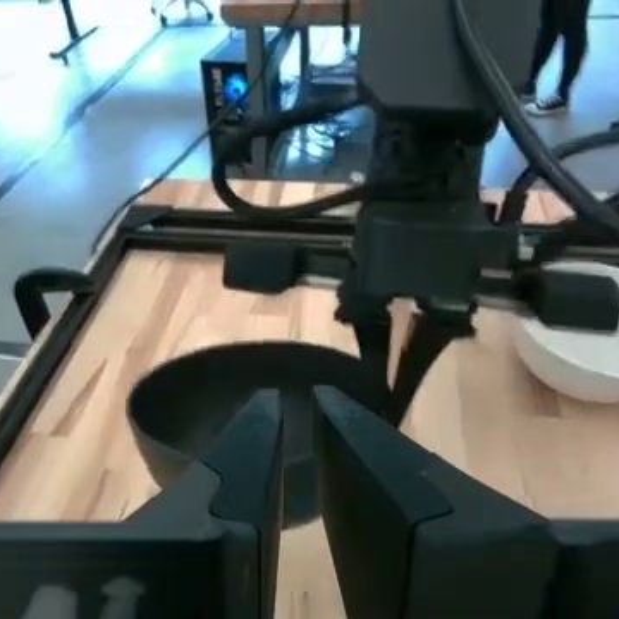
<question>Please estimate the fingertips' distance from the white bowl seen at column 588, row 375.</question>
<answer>43.5 centimeters</answer>
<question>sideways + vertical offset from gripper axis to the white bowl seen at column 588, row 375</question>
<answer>right: 27.0 centimeters, down: 14.3 centimeters</answer>
